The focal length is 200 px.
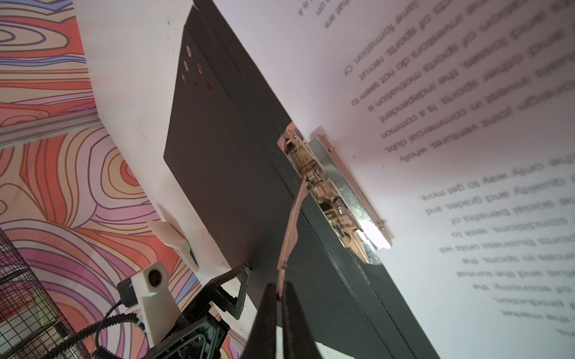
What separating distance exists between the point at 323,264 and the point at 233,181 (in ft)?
0.372

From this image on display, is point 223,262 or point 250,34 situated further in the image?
point 223,262

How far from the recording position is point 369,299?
14.6 cm

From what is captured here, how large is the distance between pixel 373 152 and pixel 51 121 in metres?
0.814

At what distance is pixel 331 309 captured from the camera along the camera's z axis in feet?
0.606

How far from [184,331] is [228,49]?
23.3 centimetres

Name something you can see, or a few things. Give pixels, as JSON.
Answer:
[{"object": "clip lever", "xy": [289, 236]}]

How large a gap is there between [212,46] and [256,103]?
2.06 inches

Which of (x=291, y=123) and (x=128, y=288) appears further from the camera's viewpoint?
(x=128, y=288)

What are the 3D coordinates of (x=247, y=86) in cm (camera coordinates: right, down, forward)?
(-2.0, -6.0, 13.9)

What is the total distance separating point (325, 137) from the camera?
114 millimetres

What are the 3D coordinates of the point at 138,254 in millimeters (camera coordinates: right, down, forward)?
(-422, 214, 612)

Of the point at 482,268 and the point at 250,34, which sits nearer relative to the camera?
the point at 482,268

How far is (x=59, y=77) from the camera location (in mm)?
460

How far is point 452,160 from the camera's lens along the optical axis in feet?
0.263

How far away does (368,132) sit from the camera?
0.319 ft

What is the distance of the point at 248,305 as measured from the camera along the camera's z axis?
368 mm

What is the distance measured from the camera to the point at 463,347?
0.112 meters
